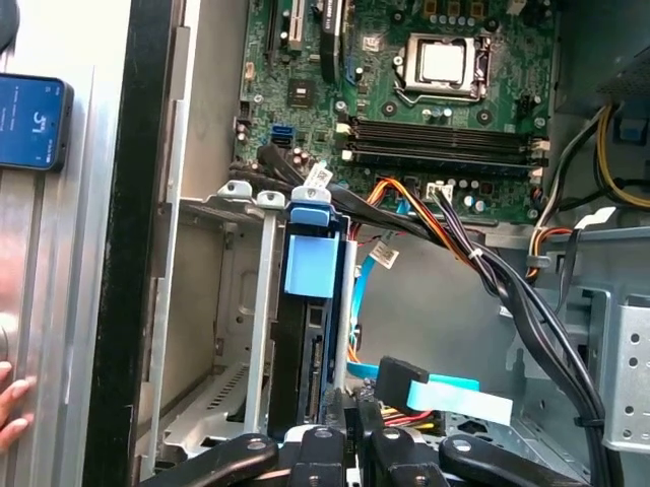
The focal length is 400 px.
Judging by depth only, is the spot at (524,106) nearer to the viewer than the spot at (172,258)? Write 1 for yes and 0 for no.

0

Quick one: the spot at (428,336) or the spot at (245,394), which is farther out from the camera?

The spot at (428,336) is further away.

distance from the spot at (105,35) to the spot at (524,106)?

Approximately 13.9 in.

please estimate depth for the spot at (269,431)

Estimated at 7.1 in.

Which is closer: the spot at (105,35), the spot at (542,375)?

Should be the spot at (542,375).

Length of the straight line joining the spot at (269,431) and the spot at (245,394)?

Around 3.0 in, point to point.

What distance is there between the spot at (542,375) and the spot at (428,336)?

~3.5 in

